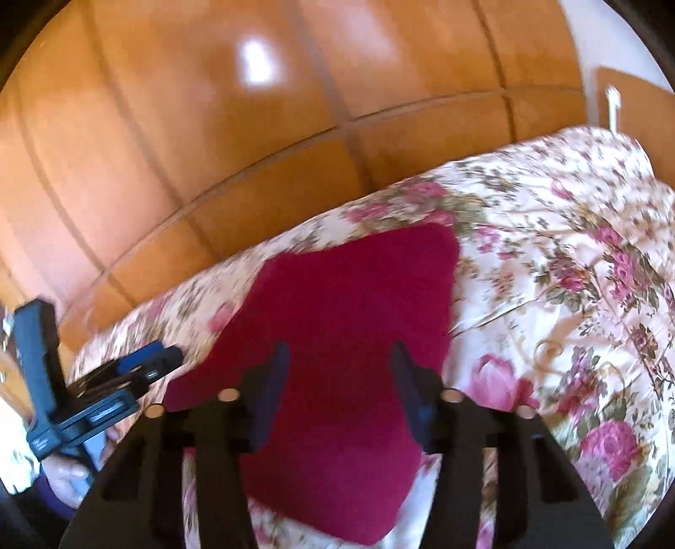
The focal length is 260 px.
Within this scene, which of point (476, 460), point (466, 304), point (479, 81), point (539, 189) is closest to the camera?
point (476, 460)

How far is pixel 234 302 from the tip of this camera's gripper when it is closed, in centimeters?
30.0

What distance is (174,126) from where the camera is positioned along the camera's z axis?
1.285 feet

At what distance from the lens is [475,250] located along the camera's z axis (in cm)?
27.9

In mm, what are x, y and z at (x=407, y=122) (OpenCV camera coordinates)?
(147, -332, 456)

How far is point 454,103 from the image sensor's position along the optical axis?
0.426 metres

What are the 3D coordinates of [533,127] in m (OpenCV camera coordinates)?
(0.520, -0.409, 0.448)

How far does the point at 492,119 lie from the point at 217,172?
2.111ft

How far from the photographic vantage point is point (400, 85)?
40.2cm

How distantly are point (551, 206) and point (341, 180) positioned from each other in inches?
16.27

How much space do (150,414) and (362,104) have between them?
0.549 metres

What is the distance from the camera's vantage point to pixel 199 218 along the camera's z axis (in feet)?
1.758

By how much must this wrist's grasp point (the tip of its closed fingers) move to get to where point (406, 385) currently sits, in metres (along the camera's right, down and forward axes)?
(0.028, 0.006, -0.031)

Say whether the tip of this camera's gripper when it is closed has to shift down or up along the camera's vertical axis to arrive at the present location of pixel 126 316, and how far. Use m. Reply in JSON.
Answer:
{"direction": "down", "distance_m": 0.074}

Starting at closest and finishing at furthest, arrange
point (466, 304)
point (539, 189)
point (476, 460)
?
point (476, 460)
point (466, 304)
point (539, 189)

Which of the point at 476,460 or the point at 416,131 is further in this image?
the point at 416,131

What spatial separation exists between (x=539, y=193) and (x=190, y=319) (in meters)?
0.627

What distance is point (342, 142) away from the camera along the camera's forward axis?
475mm

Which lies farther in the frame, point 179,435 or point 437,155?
point 437,155

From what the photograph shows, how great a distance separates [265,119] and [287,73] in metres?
0.106

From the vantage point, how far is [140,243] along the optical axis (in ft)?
1.782

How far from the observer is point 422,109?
437mm

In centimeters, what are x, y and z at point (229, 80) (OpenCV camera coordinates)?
(-20.7, -38.8, 35.7)

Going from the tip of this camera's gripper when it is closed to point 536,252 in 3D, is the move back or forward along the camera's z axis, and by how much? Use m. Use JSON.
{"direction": "forward", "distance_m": 0.111}

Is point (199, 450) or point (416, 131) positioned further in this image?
point (416, 131)

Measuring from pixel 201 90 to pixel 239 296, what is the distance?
41.8 cm

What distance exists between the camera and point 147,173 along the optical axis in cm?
44.1
